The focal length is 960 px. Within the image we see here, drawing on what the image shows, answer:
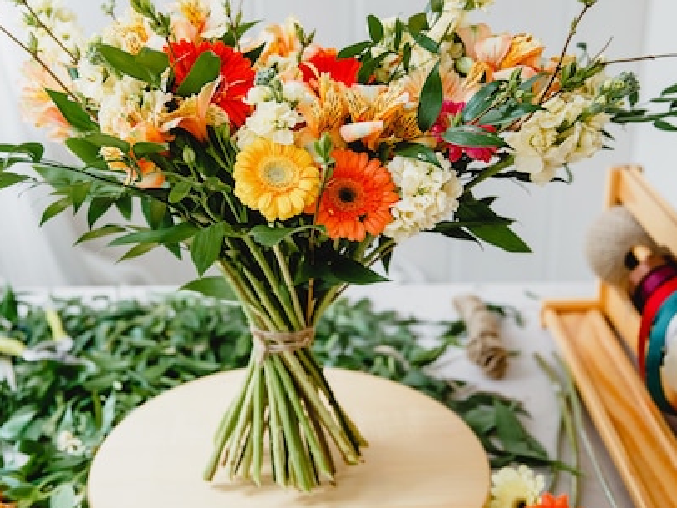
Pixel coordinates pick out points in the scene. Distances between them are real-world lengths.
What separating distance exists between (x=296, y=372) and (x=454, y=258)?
889mm

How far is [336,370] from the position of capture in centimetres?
118

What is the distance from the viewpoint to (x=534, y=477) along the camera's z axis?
3.46ft

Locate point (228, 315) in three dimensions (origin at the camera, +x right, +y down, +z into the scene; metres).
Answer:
(-0.16, 0.09, 1.37)

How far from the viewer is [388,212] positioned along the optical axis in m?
0.75

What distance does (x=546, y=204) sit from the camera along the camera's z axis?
1.75 m

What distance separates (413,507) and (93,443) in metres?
0.37

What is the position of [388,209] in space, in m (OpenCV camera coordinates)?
(0.04, -0.03, 0.75)

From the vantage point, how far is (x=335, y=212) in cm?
75

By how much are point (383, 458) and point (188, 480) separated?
0.21m

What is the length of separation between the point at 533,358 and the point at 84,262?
77 centimetres

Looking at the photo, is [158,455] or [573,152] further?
[158,455]

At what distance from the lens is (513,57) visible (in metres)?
0.81

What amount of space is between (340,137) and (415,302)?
2.34 ft

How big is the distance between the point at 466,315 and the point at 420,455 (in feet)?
1.19

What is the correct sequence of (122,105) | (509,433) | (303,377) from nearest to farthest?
(122,105)
(303,377)
(509,433)

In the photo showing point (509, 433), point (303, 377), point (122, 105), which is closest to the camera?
point (122, 105)

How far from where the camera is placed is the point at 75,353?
129cm

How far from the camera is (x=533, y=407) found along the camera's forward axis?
119 cm

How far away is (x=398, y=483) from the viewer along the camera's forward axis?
3.25 feet

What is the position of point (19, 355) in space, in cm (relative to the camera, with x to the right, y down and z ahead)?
(-43, 14, 127)

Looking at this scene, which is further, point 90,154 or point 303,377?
point 303,377

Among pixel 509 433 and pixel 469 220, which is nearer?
pixel 469 220
